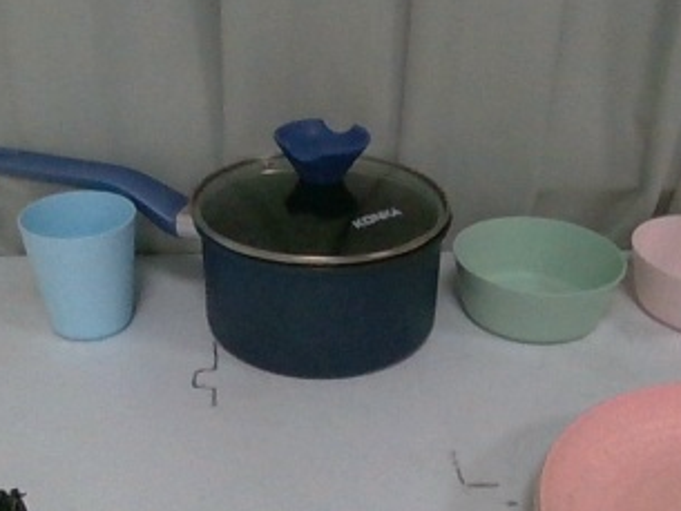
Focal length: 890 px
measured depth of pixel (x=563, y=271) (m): 0.680
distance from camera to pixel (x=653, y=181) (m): 0.697
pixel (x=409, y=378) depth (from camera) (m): 0.578
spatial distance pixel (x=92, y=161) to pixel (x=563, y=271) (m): 0.359
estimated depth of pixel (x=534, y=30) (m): 0.618
